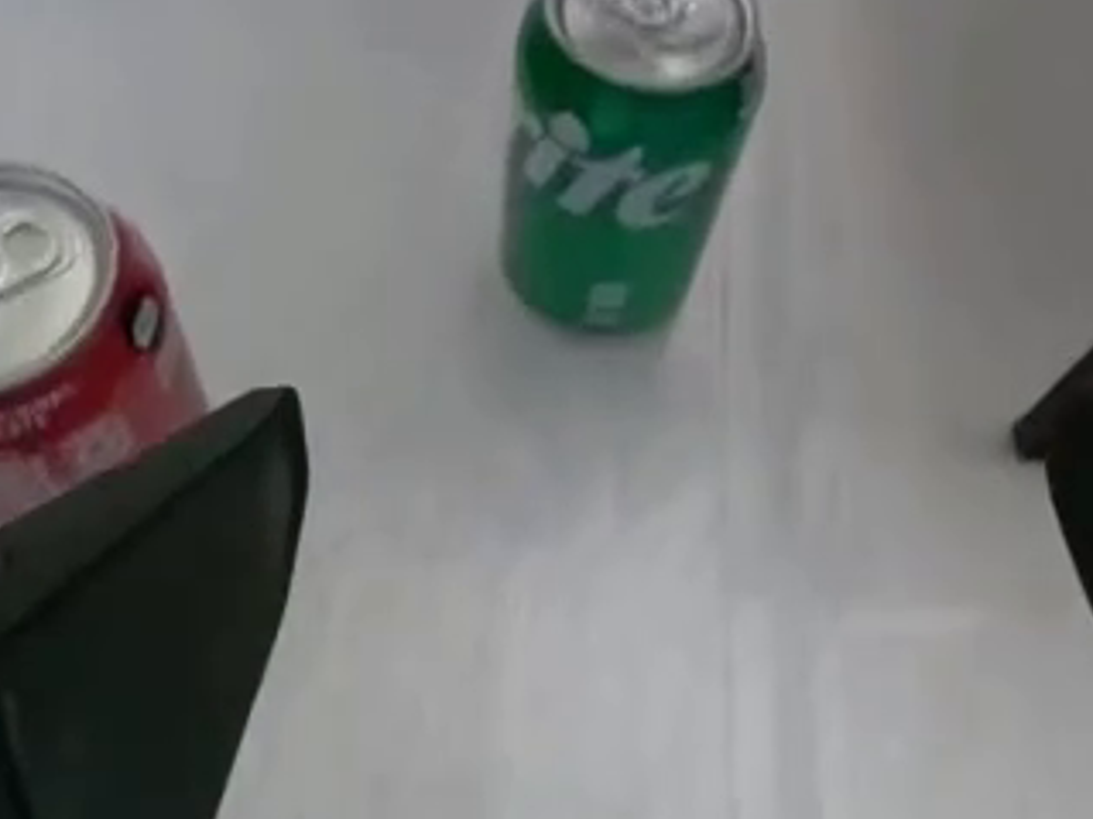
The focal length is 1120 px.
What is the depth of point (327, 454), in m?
0.339
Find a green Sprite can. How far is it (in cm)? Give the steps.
Position in the image: (632, 128)
Endpoints: (515, 121), (744, 143)
Span in pixels = √((744 - 515)² + (143 - 121)²) = 230 px
Real span ≈ 6.0 cm
Depth = focal length × real span / span in pixels = 1120 × 6.0 / 230 = 29.2 cm
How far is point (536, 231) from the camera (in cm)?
32.8
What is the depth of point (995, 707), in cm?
31.9
